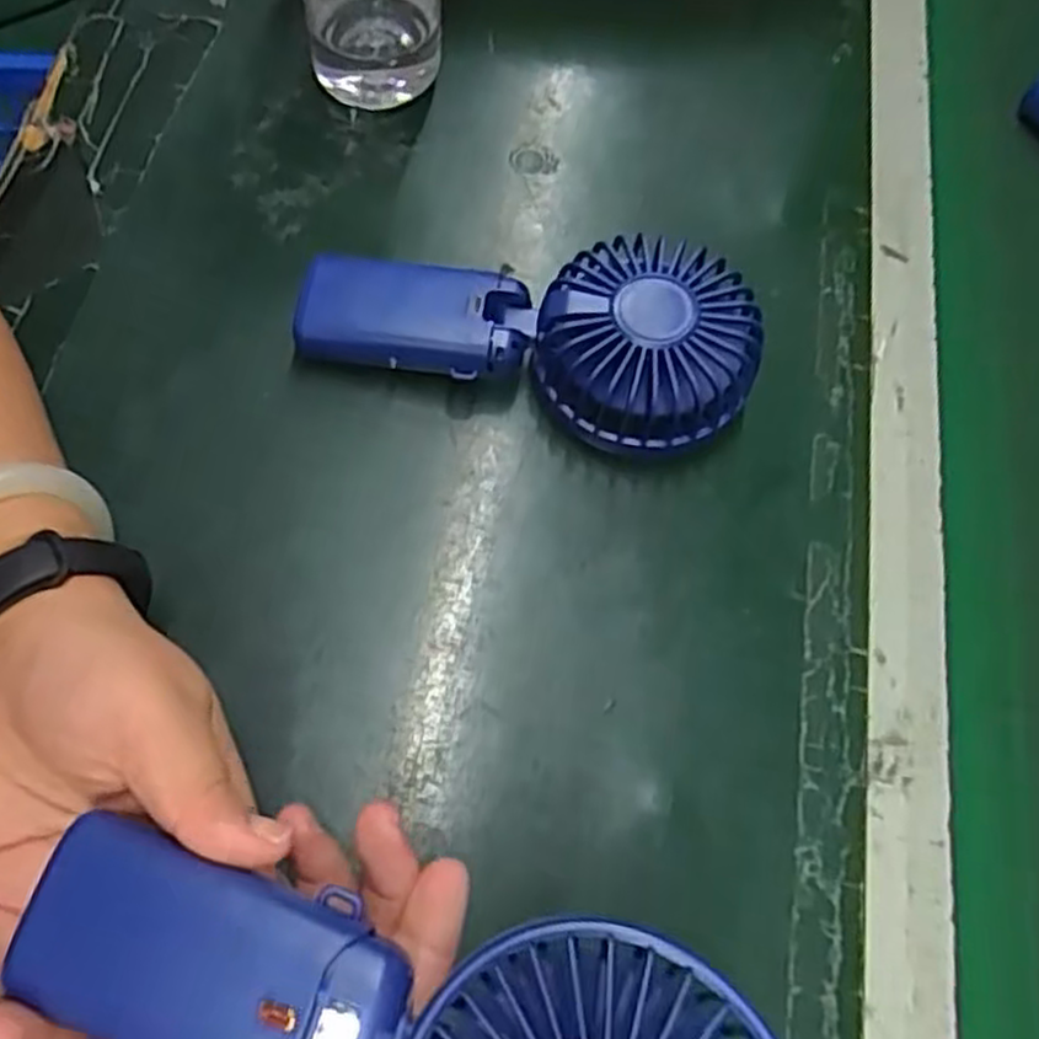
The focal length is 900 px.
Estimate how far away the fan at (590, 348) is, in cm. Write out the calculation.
Opposite edges: (305, 274), (757, 375)
Actual size ≈ 18.8 cm
Apparent size = sqrt((757 - 305)^2 + (375 - 274)^2) = 463 px
Distance from the camera = focal length * actual size / apparent size = 900 * 18.8 / 463 = 36.5 cm
